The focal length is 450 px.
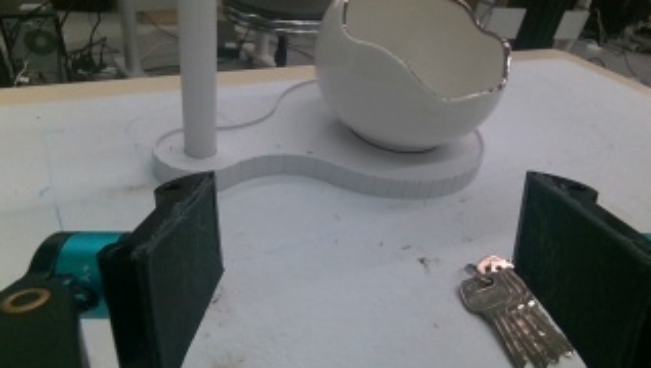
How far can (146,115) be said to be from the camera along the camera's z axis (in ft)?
1.110

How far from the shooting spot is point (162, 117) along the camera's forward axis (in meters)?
0.338

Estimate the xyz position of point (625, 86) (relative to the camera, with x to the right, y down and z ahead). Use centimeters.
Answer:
(39.7, -12.8, 58.3)

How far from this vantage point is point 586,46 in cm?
325.3

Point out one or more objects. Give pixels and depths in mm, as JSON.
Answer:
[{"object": "keys", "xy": [514, 315], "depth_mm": 223}]

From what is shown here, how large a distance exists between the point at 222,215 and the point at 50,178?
0.346 feet

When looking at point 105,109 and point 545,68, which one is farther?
point 545,68

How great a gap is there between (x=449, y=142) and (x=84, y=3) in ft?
8.811

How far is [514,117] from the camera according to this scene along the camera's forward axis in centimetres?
43.9

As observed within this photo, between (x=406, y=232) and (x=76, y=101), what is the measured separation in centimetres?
26.7

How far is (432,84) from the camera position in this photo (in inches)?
13.99

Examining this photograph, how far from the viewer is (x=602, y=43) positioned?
3.406m

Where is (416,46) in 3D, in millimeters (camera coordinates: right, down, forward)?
(72, -109, 353)

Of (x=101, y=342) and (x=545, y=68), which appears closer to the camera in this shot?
(x=101, y=342)

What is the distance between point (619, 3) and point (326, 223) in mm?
4155

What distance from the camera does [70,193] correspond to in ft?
0.839

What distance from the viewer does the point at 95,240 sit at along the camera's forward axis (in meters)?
0.079

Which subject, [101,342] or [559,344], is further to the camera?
[559,344]
